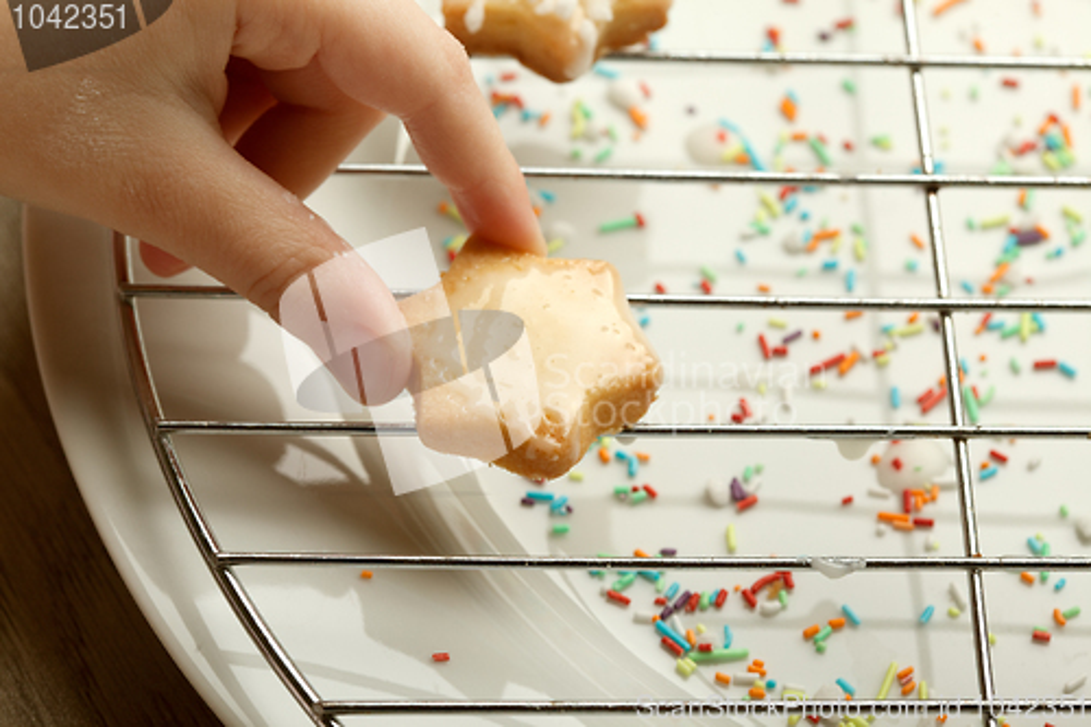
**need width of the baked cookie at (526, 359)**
1.6 inches.

